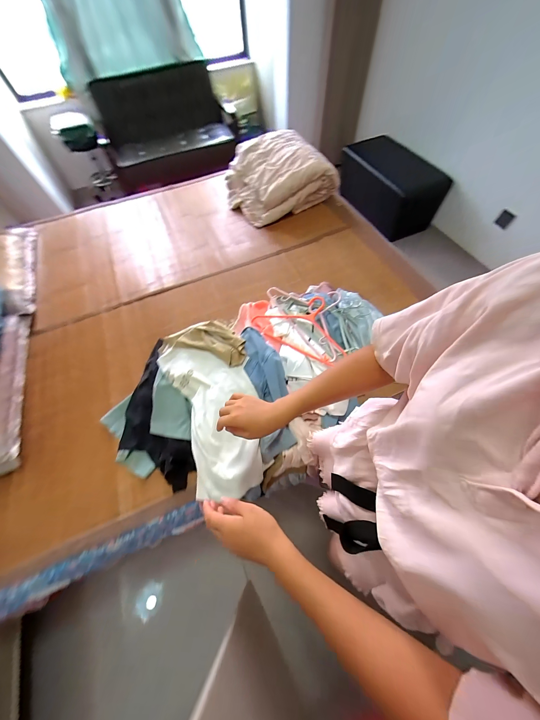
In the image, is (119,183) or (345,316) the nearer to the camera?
(345,316)

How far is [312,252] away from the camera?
1162 mm

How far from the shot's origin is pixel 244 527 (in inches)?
14.16

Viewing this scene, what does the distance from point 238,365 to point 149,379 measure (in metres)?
0.347

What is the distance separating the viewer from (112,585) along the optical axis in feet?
3.836

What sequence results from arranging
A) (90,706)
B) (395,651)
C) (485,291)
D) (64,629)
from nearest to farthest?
1. (485,291)
2. (395,651)
3. (90,706)
4. (64,629)

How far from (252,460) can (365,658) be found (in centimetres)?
47.8

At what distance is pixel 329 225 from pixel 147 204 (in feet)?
3.409

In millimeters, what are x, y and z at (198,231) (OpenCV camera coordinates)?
(-379, -677, 1277)

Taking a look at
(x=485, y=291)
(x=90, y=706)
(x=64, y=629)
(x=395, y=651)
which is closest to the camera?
(x=485, y=291)

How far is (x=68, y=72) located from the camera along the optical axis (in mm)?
1500

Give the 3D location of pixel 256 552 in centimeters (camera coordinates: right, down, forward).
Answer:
(-1.9, 27.4, 34.5)

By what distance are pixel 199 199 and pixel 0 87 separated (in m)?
1.460

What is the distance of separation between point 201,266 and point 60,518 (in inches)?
42.38

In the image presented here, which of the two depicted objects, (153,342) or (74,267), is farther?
(74,267)

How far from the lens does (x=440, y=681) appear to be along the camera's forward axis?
0.225 meters

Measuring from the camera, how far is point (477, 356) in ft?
0.688

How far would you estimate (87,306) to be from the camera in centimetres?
111.8

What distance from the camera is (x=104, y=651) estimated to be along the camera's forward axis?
943 millimetres

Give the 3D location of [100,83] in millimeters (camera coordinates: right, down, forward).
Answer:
(-1035, -1686, 1476)

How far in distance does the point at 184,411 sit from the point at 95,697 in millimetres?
1035

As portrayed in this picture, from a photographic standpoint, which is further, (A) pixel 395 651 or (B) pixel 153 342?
(B) pixel 153 342

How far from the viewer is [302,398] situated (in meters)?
0.424
